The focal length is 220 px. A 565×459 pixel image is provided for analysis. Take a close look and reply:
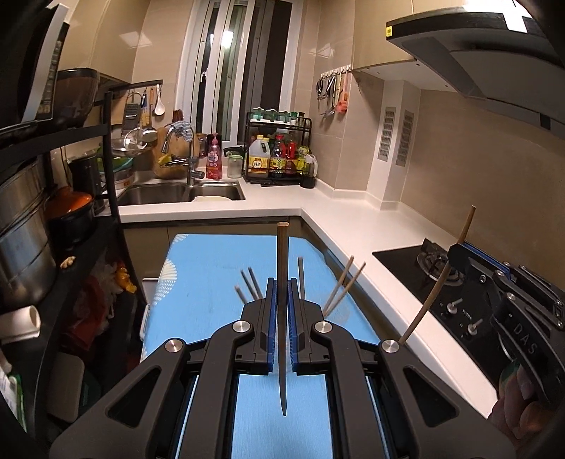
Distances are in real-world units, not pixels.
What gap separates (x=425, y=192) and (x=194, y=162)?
1245 millimetres

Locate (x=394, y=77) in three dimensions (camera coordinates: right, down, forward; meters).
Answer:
(0.544, -0.743, 0.760)

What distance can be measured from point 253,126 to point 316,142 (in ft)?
1.259

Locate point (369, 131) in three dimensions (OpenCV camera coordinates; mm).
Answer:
(448, -510, 985)

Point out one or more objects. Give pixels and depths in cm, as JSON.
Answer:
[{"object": "brown wooden chopstick", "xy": [283, 268], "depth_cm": 11.4}, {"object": "white countertop", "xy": [352, 226], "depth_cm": 84.2}]

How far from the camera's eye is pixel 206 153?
47.90 inches

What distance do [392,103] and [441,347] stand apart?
3.493 feet

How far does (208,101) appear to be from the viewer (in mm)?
1183

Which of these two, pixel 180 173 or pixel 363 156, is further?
pixel 180 173

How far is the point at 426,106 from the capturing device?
794 mm

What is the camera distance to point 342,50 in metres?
0.839

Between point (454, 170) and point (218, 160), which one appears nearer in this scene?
point (454, 170)

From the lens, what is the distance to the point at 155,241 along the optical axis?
815mm

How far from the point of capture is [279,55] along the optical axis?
3.682ft

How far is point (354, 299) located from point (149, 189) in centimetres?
118.6

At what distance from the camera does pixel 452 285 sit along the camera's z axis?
0.516 m

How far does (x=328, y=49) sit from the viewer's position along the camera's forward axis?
95.7 centimetres

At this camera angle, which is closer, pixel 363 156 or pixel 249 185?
pixel 363 156
